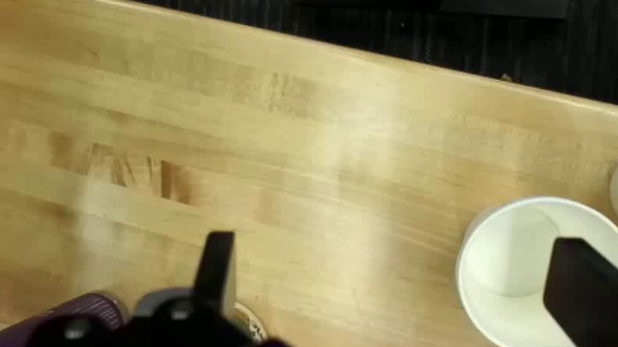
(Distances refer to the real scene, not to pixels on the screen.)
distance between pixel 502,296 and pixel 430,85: 14 cm.
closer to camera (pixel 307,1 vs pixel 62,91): Pixel 62,91.
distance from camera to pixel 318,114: 39 cm.
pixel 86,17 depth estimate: 43 cm.
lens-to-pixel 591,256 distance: 14 cm.
